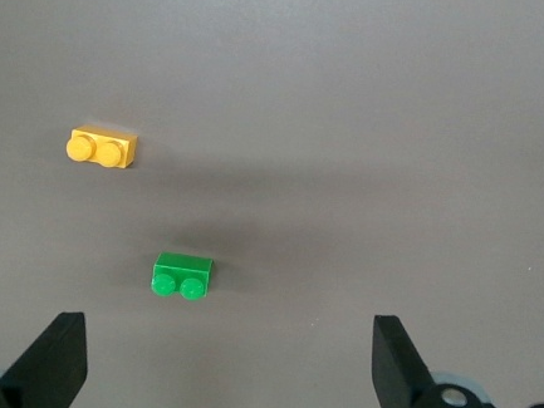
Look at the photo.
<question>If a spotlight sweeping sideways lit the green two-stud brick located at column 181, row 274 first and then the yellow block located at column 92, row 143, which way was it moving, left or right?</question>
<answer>Left.</answer>
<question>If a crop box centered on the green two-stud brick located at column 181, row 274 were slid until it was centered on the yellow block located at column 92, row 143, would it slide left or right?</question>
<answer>Left.</answer>
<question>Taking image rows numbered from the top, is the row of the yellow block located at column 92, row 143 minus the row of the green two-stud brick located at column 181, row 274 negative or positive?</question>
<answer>Negative.</answer>
